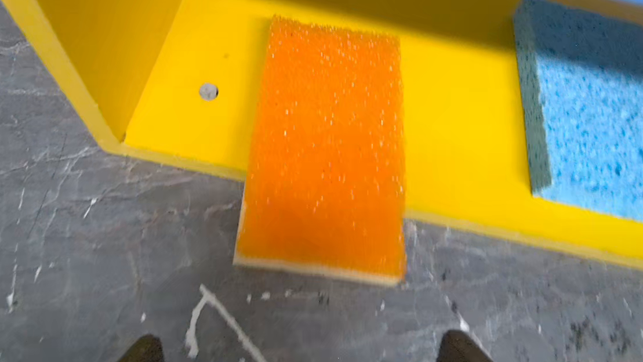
- To reach the rectangular orange foam sponge seen at (323,205), which way would the blue sponge seen at (609,161) need to slide across the image, right or left?
= left
- Is the rectangular orange foam sponge seen at (323,205) wider than 10 cm in width?
= No.
